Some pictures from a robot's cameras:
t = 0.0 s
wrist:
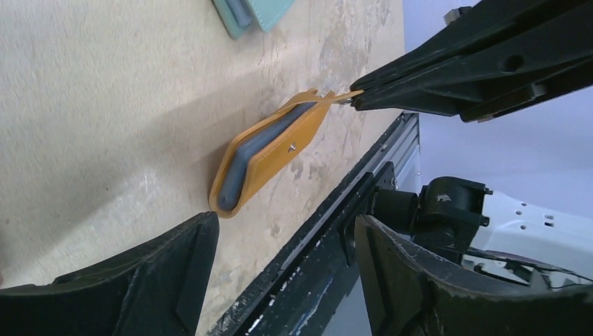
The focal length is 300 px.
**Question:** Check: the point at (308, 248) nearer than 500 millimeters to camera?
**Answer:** Yes

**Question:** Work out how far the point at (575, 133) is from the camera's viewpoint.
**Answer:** 521 millimeters

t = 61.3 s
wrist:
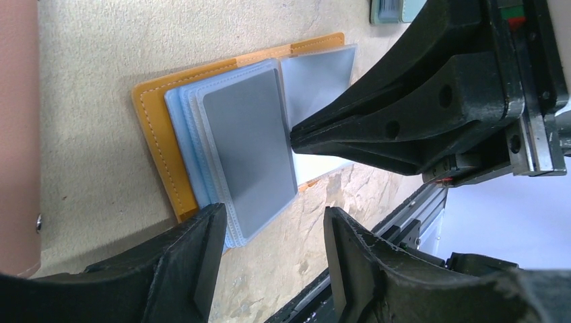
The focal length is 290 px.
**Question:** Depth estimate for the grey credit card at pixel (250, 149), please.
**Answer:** 160 millimeters

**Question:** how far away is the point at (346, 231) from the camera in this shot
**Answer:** 103 millimeters

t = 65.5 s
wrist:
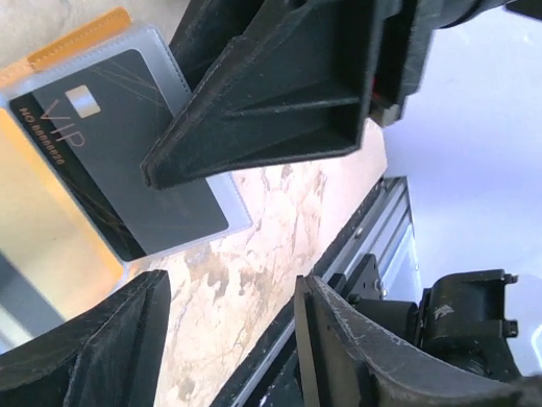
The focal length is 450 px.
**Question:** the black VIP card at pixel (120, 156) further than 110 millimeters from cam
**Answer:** Yes

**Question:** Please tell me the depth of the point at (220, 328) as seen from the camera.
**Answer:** 279 millimeters

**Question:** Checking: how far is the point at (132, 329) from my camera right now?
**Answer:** 109 millimeters

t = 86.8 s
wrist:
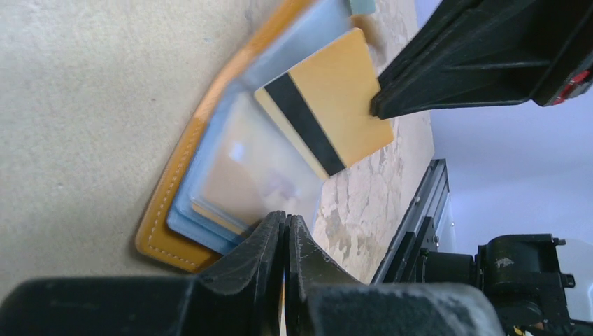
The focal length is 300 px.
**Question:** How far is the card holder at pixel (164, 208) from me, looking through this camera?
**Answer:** 111 millimeters

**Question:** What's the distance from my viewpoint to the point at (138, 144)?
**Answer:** 111 millimeters

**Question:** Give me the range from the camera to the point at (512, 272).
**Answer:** 306 millimeters

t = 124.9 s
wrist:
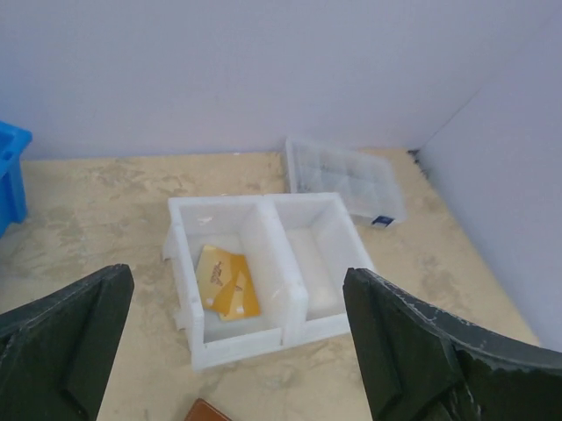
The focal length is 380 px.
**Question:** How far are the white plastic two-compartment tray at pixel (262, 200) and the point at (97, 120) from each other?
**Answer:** 233 millimeters

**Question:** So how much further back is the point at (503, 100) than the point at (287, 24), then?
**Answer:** 262 millimeters

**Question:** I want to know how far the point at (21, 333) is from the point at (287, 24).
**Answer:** 461 millimeters

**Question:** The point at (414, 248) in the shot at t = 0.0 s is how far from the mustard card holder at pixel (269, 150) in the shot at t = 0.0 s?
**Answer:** 106 millimeters

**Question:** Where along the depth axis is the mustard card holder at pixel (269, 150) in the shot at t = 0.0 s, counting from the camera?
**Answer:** 180 millimeters

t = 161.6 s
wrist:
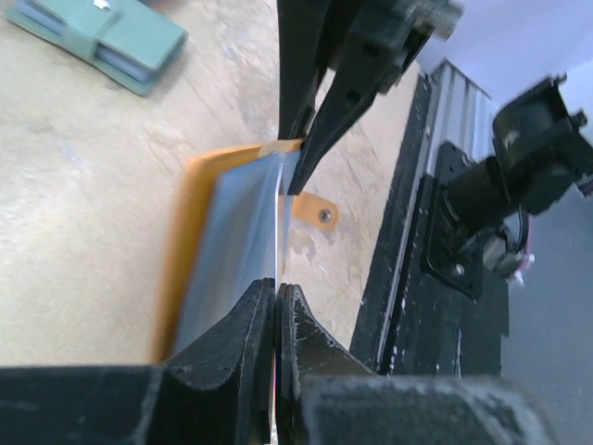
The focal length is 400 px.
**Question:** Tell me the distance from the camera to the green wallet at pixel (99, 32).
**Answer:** 277 millimeters

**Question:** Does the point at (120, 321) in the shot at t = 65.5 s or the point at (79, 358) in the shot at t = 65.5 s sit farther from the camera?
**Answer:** The point at (120, 321) in the shot at t = 65.5 s

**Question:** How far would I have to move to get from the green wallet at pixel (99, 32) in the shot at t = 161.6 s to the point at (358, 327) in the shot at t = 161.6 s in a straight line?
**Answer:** 285 millimeters

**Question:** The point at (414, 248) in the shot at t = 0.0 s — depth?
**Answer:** 96 millimeters

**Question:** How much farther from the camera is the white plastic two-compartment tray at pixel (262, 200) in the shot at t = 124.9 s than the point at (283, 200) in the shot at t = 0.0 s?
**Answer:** 186 millimeters

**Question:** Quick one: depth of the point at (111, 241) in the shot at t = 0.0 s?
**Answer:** 166 millimeters

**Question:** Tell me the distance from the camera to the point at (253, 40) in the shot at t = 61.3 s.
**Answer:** 162 millimeters

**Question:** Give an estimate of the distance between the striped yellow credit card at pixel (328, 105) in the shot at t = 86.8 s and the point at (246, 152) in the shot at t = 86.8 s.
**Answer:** 47 millimeters

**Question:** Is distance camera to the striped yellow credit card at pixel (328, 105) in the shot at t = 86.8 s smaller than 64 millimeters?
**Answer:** No

